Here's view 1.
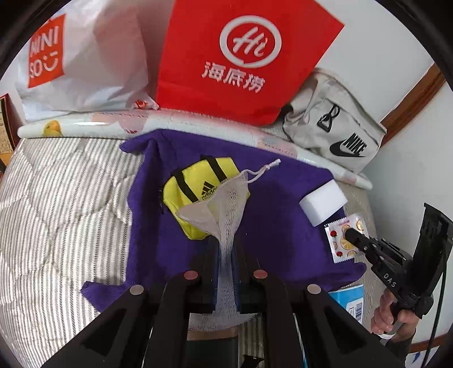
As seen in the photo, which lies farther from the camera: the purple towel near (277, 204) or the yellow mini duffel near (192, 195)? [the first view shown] purple towel
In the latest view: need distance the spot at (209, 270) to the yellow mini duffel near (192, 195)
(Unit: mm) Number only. 116
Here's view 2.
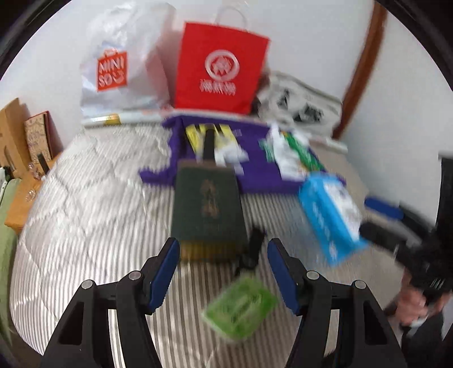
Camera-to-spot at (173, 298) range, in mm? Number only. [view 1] 60
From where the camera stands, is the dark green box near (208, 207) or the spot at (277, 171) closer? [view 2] dark green box near (208, 207)
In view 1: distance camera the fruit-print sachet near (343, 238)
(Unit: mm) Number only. 211
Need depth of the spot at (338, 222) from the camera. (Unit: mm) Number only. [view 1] 224
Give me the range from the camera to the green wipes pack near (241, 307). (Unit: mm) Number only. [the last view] 158
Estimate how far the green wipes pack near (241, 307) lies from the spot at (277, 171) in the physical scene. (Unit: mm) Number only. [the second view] 273
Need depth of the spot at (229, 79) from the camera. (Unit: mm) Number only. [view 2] 393
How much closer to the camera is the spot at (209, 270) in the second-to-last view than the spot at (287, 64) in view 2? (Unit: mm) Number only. 377
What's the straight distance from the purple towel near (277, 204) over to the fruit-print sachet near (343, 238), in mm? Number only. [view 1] 119
